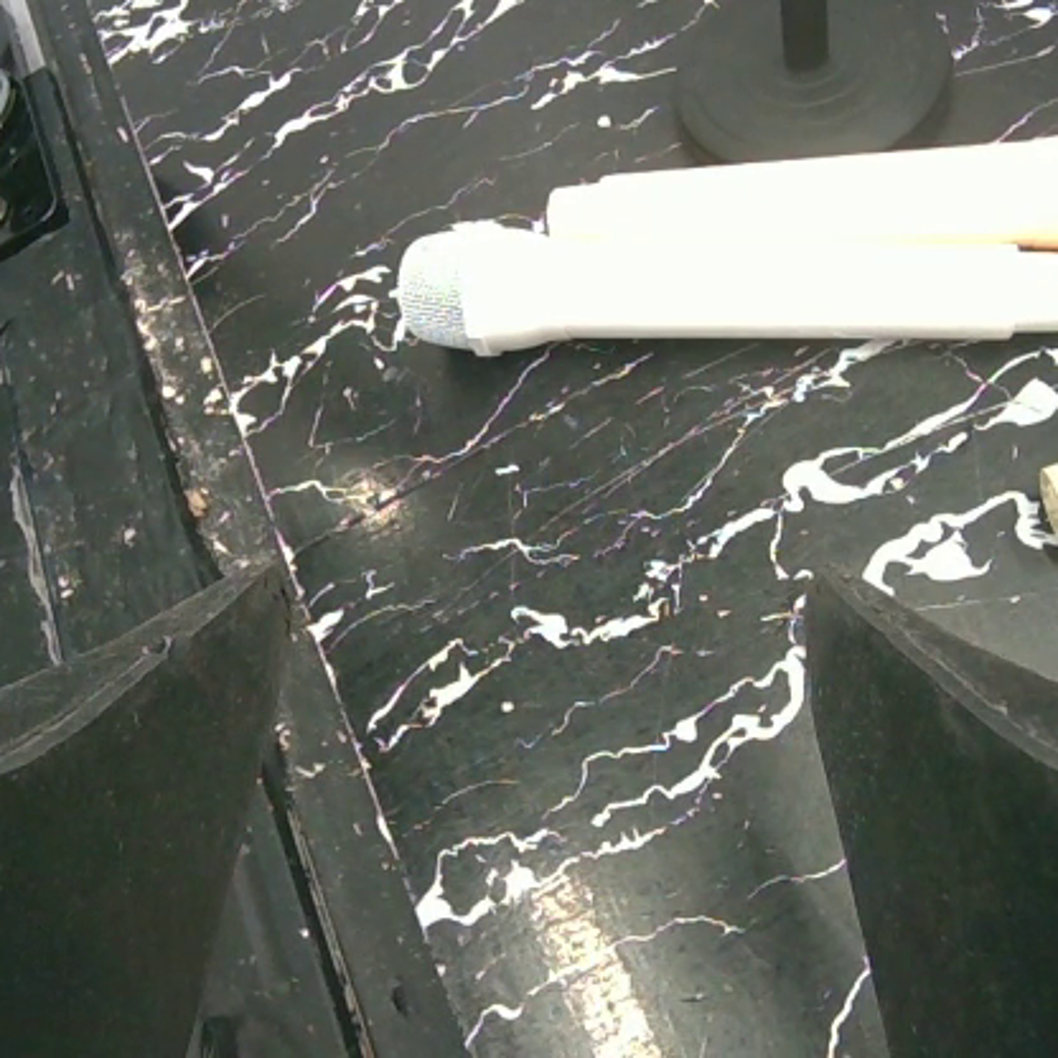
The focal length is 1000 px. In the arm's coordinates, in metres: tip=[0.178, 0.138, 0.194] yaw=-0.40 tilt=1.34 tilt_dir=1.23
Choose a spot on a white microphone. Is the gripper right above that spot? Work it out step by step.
White microphone: pixel (484, 288)
Going straight down, the gripper lands at: (693, 783)
Gap right in the image ≈ -0.057 m
Gap up in the image ≈ 0.163 m
Image right, in the arm's axes = (cos(yaw), sin(yaw)) = (cos(-0.40), sin(-0.40)) = (0.921, -0.389)
Image up, in the arm's axes = (-sin(yaw), cos(yaw)) = (0.389, 0.921)
Move = gap right * image right + gap up * image up = -0.057 * (0.921, -0.389) + 0.163 * (0.389, 0.921) = (0.011, 0.172) m
New position = tip + move = (0.178, 0.138) + (0.011, 0.172) = (0.189, 0.310) m
Length of the move = sqrt(0.011^2 + 0.172^2) = 0.172 m
Lined up (within 0.02 m)? 0.172 >= 0.02, so no
